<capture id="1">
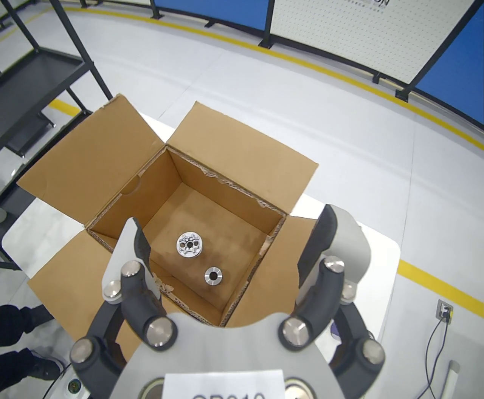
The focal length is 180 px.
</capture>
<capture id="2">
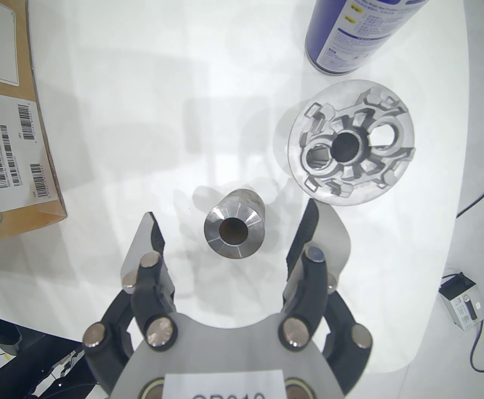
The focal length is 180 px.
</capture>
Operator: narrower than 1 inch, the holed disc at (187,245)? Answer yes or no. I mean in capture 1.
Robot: No
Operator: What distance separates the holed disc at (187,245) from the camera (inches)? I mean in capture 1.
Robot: About 16.3 inches
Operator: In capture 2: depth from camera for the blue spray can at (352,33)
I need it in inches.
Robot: About 3.1 inches
